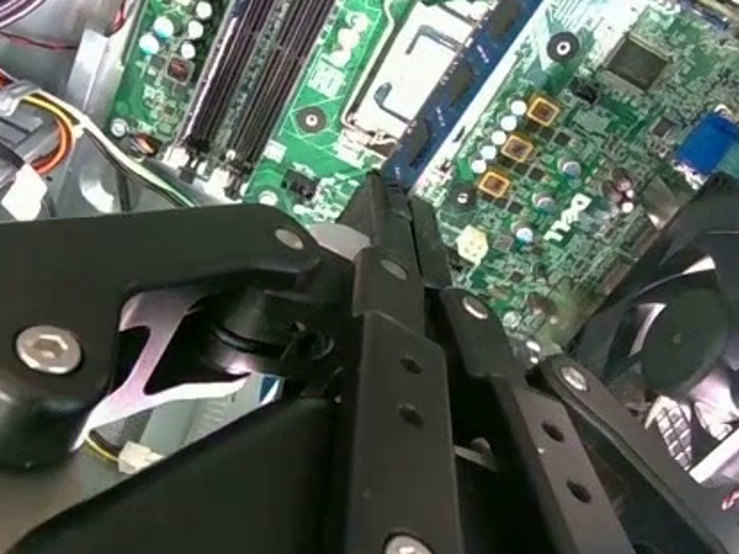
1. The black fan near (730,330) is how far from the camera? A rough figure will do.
9in
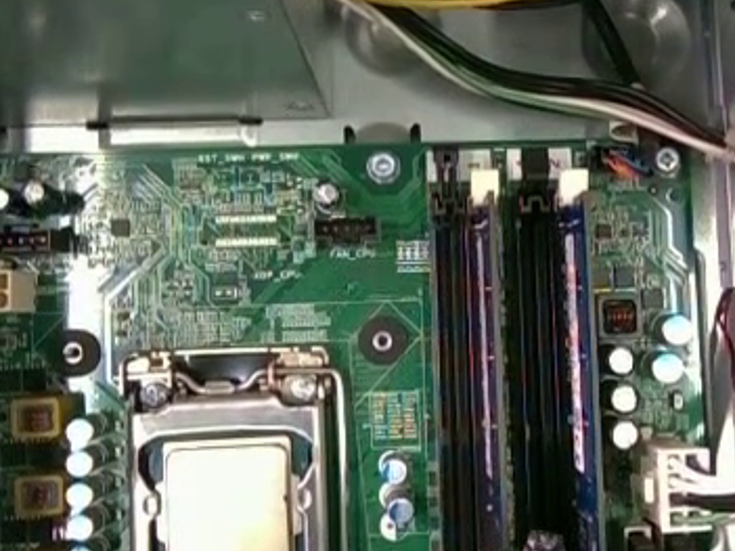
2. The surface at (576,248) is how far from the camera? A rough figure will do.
7in
